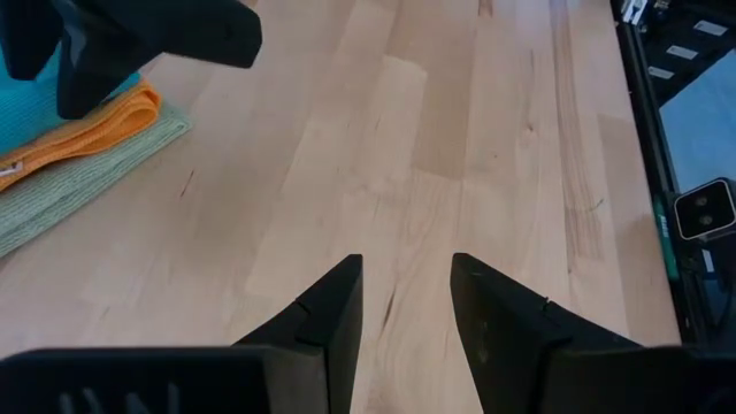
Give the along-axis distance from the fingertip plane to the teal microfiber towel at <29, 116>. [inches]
Roughly 5.0 in
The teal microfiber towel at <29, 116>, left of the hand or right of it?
Left
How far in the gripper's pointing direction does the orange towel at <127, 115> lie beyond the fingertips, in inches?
Roughly 6.3 in
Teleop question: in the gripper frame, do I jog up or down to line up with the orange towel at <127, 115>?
Up
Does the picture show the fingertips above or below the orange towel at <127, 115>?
Below
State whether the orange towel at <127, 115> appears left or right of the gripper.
Left
